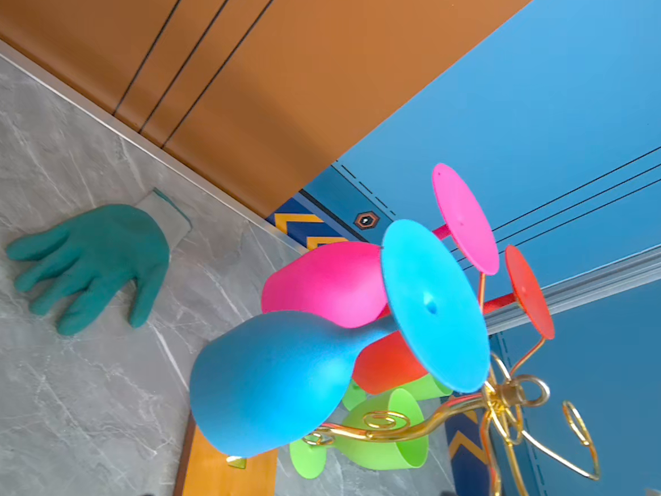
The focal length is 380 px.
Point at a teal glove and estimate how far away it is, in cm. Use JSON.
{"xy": [106, 248], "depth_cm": 41.5}
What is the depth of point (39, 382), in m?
0.347
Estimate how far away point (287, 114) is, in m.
0.530
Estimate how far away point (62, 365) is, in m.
0.364
